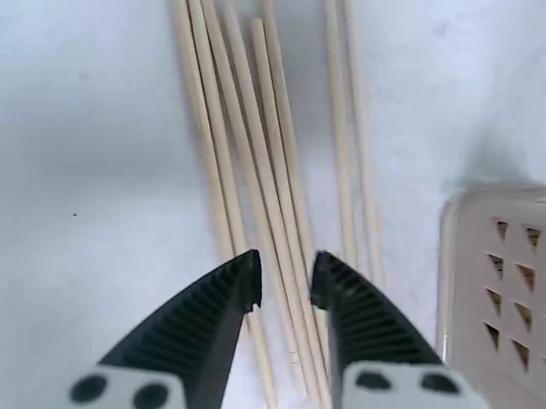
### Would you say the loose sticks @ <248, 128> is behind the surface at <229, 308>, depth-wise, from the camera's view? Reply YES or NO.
YES

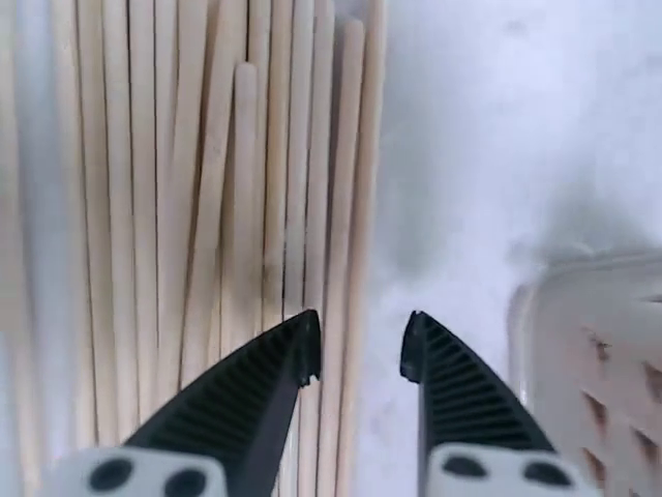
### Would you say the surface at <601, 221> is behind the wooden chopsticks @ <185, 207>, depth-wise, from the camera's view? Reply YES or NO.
YES

